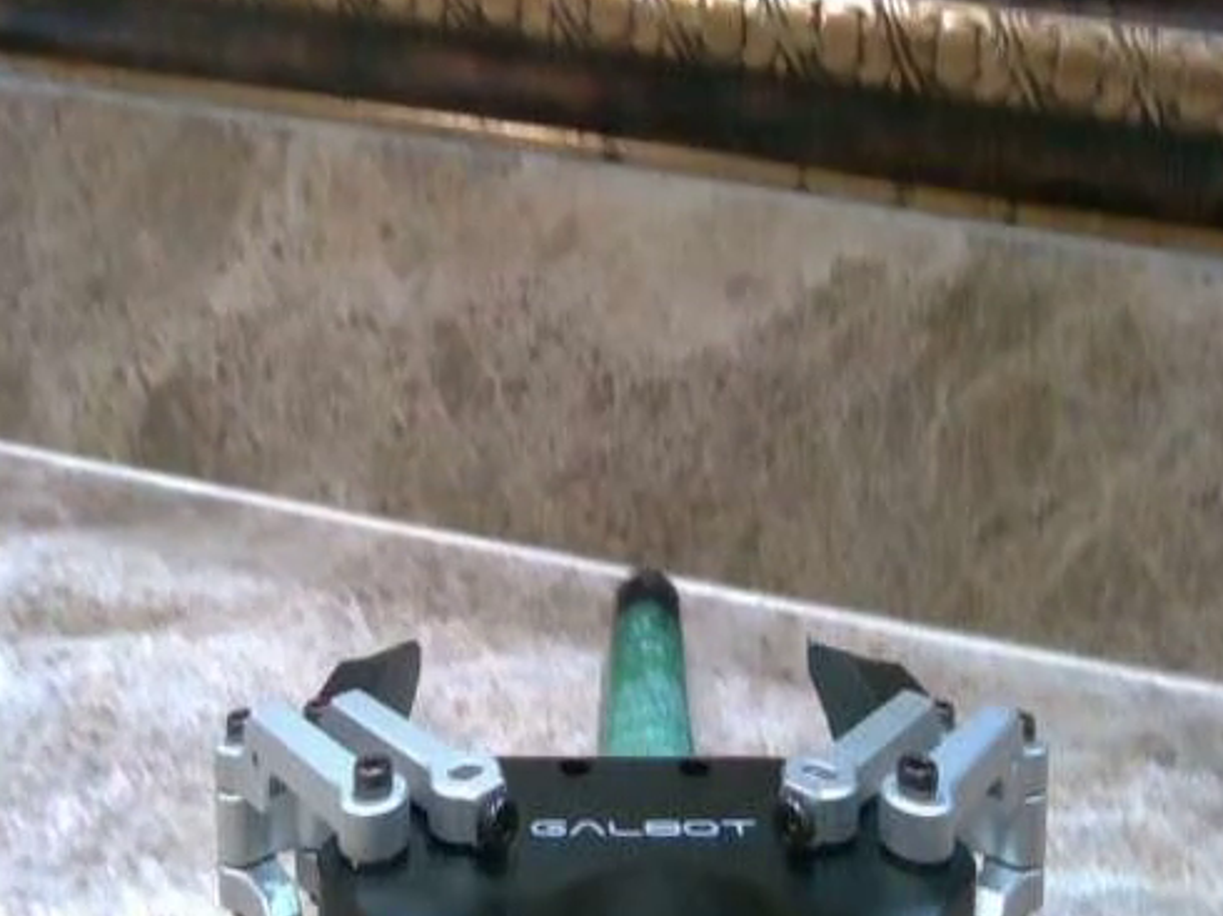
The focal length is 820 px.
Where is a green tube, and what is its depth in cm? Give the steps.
Position in the image: (642, 700)
Edges: (607, 663), (682, 663)
Apparent span = 682 − 607 = 75 px
Actual span ≈ 2.4 cm
Depth = focal length × actual span ÷ apparent span = 820 × 2.4 ÷ 75 = 26.2 cm
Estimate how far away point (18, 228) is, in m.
0.344
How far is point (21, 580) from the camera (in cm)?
28.6
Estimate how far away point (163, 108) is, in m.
0.326
